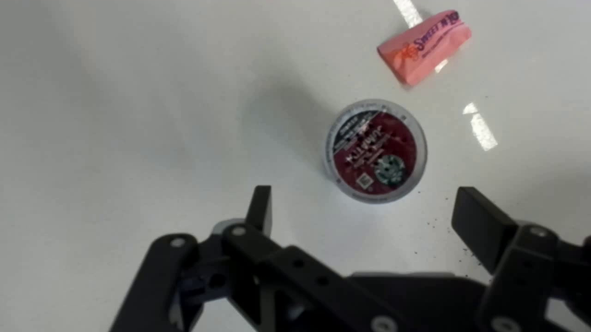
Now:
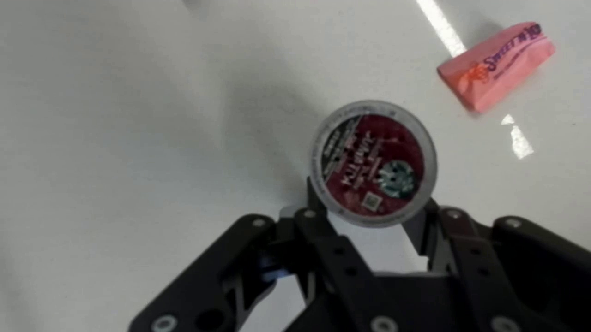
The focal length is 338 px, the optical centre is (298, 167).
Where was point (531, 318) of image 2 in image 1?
on the gripper
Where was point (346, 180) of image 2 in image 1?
moved
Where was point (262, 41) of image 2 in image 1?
[227, 21]
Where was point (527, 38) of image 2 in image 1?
[448, 23]
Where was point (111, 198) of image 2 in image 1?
[90, 158]
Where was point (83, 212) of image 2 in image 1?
[65, 171]
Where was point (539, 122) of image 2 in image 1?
[459, 94]
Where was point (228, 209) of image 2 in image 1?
[197, 167]
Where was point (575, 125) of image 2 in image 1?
[488, 97]
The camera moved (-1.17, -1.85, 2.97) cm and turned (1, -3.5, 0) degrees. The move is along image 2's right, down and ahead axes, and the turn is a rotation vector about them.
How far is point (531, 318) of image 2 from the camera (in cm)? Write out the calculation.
Match in image 1: it moves with the camera, so can't triangulate
Estimated depth: about 7.2 cm
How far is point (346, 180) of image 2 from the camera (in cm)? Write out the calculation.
Match in image 1: it moved, so can't triangulate
Estimated depth: about 12.9 cm
